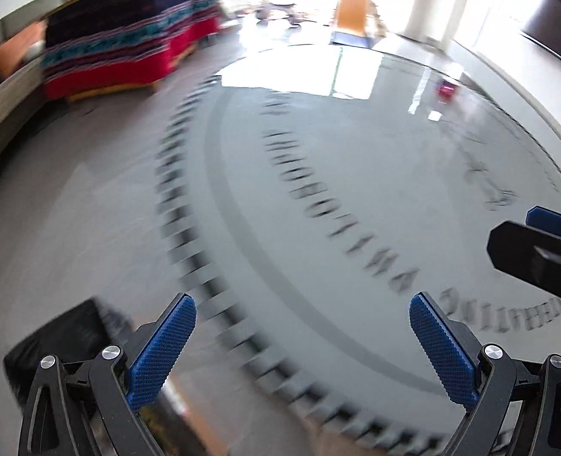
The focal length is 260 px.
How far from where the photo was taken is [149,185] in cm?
76.6

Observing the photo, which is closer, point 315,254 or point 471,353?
point 471,353

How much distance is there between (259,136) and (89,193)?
31.82 inches

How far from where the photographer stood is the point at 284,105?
29.8cm

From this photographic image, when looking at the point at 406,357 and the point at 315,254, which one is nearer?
the point at 406,357

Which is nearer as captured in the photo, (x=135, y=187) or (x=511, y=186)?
(x=511, y=186)

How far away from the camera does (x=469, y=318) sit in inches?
6.11

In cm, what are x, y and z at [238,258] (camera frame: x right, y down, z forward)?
(-2.9, 2.0, 17.7)

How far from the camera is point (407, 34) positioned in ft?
7.944

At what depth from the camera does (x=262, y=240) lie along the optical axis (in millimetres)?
187

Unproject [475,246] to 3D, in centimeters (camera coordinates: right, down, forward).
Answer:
(17.9, 1.7, 19.5)

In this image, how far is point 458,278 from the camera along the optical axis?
17.5 cm

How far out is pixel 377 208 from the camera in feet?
0.693

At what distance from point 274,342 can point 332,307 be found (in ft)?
0.142

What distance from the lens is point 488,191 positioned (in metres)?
0.243

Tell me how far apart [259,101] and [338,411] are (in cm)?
32.2

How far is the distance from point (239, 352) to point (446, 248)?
0.595 ft

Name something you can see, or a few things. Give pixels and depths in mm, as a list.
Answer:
- glossy grey floor [89,221]: 675 mm
- large round emblem [345,213]: 206 mm
